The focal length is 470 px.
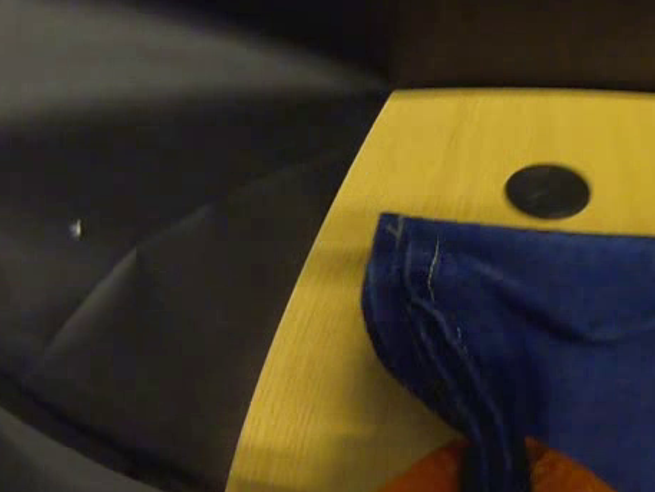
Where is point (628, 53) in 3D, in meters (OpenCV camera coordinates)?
(0.192, -0.154, 0.237)

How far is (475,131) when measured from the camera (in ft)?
1.031

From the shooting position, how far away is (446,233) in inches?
9.00

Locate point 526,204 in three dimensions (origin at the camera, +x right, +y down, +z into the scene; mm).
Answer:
(123, -30, 265)

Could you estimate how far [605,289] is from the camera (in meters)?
0.183

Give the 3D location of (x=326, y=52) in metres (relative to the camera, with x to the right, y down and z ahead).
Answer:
(-0.011, -0.156, 0.308)

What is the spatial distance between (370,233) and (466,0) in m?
0.178

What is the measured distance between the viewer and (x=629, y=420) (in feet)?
0.480

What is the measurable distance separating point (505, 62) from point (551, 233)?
0.161 m

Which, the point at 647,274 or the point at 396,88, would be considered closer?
the point at 647,274

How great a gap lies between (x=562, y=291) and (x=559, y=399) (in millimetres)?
59

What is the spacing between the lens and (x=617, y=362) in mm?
165

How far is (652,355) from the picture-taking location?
0.525 feet

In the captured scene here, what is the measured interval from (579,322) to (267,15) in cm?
28.9

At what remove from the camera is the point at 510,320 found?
0.634 feet

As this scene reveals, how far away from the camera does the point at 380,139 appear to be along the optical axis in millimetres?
344

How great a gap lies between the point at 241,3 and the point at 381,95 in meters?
0.143

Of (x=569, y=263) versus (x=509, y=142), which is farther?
(x=509, y=142)

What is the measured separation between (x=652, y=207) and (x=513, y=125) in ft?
0.413

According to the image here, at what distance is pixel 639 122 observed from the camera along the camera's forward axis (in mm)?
266

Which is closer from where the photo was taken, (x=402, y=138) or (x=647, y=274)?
(x=647, y=274)
